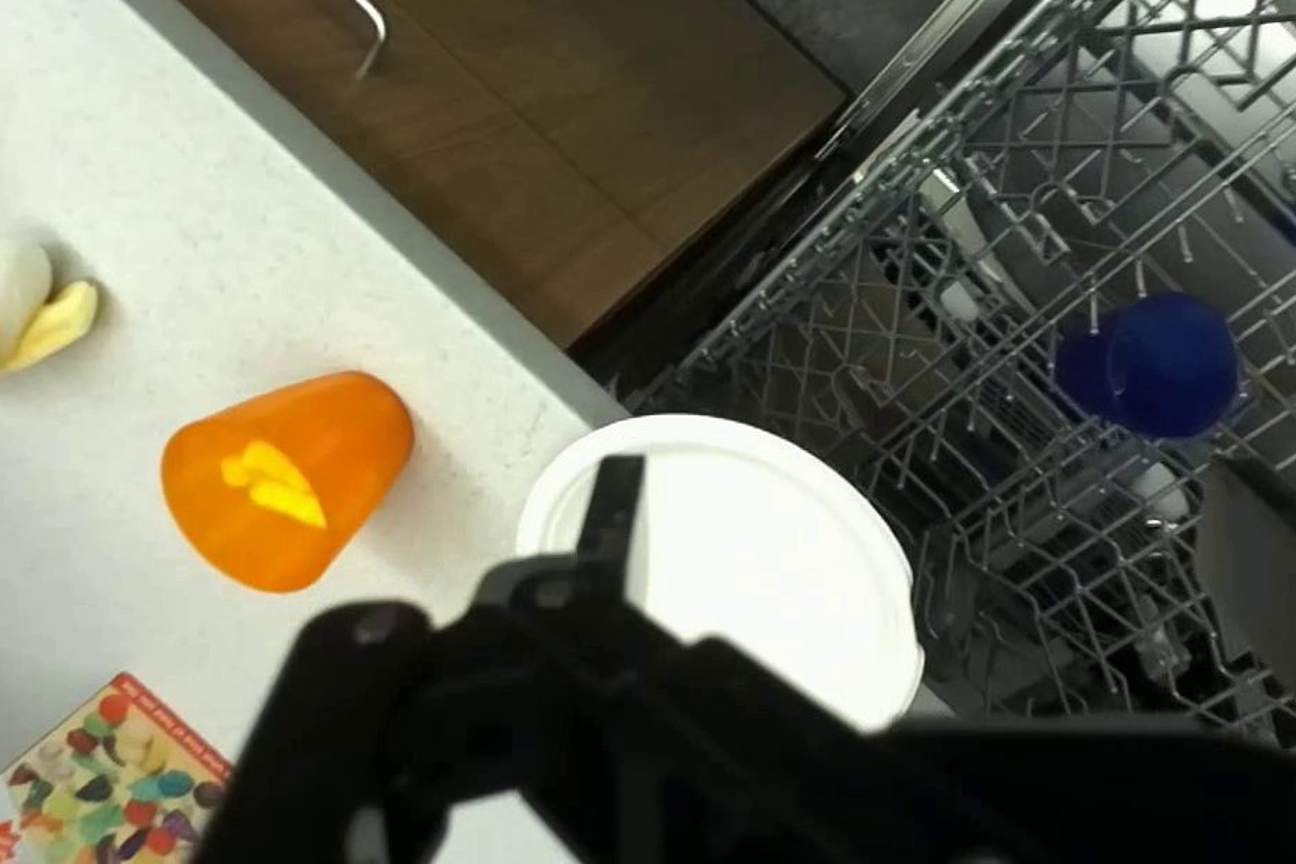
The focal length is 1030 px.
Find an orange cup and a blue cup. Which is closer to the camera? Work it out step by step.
Orange cup: pixel (281, 467), depth ≈ 38.9 cm
Blue cup: pixel (1144, 372), depth ≈ 54.1 cm
Depths: 38.9 < 54.1
Answer: orange cup
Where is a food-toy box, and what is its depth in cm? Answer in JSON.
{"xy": [106, 796], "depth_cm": 56.7}
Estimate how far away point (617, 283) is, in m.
0.547
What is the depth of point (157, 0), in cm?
43.6
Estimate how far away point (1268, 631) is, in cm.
13.8
